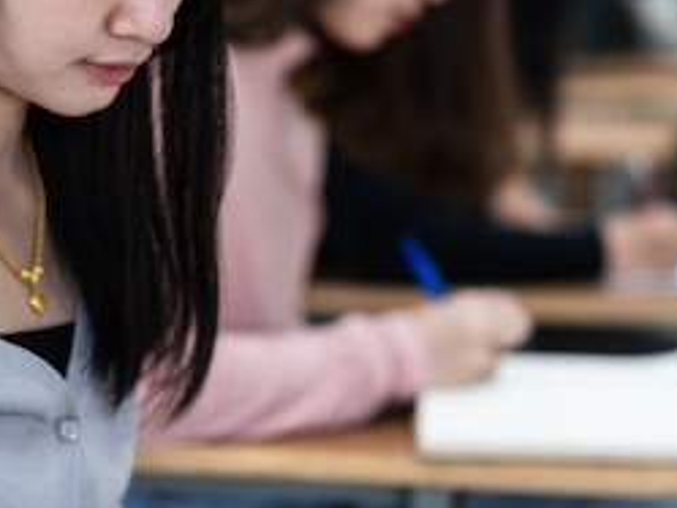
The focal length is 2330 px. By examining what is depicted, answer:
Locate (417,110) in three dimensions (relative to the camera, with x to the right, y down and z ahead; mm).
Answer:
(92, -168, 2724)

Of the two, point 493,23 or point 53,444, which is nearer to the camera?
point 53,444

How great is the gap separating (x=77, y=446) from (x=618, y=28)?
248 inches

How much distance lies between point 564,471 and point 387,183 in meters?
0.81

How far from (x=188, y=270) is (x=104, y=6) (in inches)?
10.6

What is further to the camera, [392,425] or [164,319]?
[392,425]

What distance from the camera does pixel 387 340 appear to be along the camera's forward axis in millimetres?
2138

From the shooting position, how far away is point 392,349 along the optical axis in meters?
2.13

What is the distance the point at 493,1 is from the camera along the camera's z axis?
278cm

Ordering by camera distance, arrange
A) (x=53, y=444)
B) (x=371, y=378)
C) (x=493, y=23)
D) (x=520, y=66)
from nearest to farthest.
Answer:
(x=53, y=444) → (x=371, y=378) → (x=493, y=23) → (x=520, y=66)

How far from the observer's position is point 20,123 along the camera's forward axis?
1.35m

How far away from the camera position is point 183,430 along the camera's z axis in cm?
202

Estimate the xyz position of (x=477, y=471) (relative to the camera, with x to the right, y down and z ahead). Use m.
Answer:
(0.12, 0.18, 1.96)

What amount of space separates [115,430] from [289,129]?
1050 millimetres

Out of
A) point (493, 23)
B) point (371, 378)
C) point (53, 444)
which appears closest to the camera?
point (53, 444)

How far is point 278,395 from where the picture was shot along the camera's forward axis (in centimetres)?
205

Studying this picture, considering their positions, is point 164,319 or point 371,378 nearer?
point 164,319

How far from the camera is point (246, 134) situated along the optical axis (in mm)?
2342

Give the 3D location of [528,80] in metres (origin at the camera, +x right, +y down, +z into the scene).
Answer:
(0.28, -0.26, 3.43)

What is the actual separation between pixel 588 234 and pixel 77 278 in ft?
5.08

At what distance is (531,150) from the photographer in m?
3.76

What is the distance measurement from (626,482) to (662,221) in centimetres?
105

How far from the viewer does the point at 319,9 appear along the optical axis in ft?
7.73
